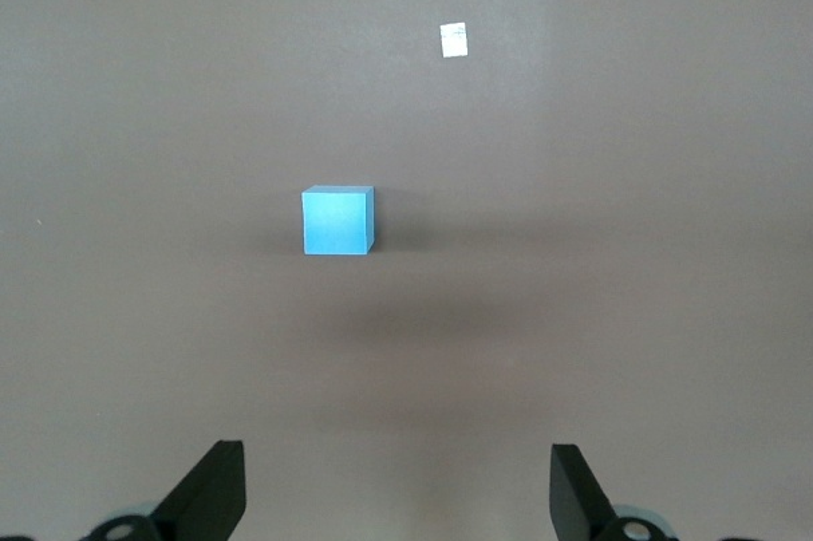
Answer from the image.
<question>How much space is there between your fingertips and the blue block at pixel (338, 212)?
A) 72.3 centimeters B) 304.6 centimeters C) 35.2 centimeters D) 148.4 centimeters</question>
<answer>C) 35.2 centimeters</answer>
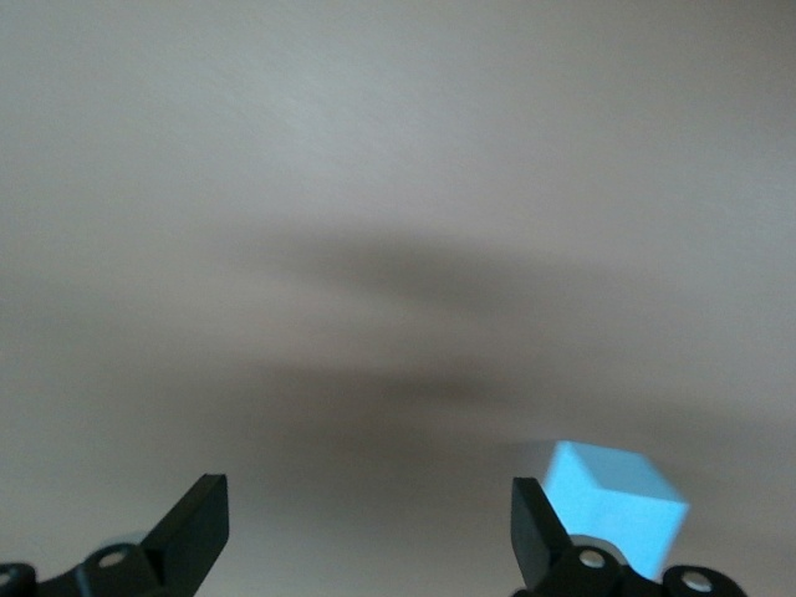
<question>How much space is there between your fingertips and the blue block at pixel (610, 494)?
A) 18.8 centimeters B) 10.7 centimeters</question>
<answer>A) 18.8 centimeters</answer>
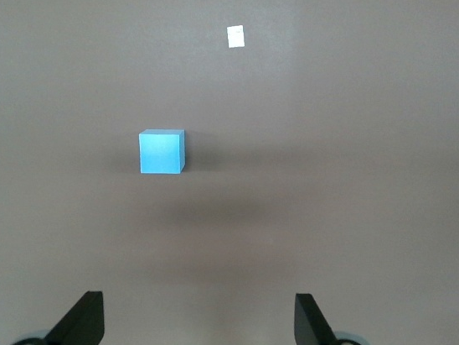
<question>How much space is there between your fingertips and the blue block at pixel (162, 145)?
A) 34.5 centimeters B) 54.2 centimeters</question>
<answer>A) 34.5 centimeters</answer>
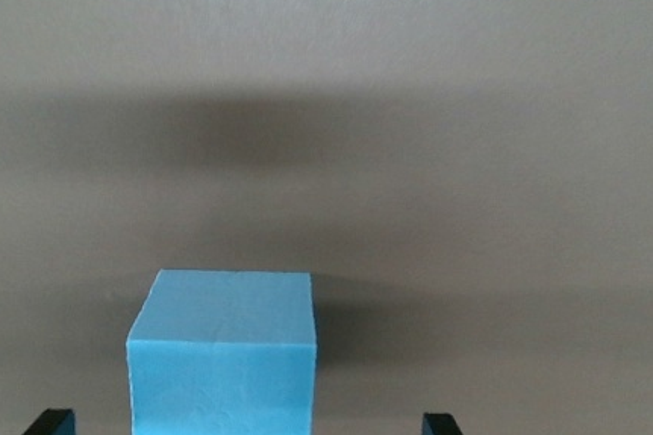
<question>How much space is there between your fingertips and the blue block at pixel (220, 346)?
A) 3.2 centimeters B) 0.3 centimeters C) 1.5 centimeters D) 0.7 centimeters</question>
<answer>A) 3.2 centimeters</answer>
